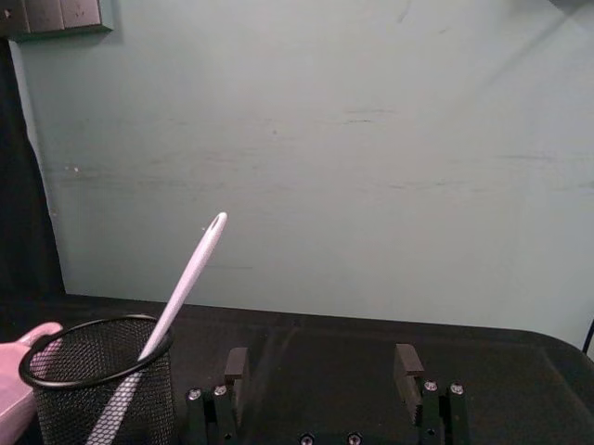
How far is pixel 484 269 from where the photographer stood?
0.730 meters

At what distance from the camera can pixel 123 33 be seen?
0.775m

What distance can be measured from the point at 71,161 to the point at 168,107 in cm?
29.7

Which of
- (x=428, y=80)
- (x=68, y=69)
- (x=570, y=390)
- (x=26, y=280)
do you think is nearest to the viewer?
(x=570, y=390)

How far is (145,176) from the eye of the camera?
843 millimetres

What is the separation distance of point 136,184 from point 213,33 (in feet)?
1.231

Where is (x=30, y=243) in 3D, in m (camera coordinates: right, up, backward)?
(-0.642, -0.049, -0.872)

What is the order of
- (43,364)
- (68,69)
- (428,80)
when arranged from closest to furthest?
(43,364)
(428,80)
(68,69)

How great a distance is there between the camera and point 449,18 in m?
0.644

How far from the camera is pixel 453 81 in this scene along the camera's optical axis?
666 mm

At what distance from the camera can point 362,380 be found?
359 millimetres

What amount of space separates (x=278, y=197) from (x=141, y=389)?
58.7 centimetres

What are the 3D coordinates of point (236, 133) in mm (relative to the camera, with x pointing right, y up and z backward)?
(-128, 192, -774)

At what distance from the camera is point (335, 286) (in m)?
0.806

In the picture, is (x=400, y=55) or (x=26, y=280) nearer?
(x=400, y=55)

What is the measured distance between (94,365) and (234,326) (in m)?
0.208

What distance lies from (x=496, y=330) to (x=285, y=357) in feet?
0.838

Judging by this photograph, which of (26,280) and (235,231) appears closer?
(235,231)

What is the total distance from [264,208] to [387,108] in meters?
0.323

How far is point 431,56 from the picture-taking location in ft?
2.179

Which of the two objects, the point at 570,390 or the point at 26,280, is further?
the point at 26,280

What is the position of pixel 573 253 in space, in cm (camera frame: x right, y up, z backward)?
(52.6, -5.8, -68.8)

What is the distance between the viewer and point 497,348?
40.5 cm
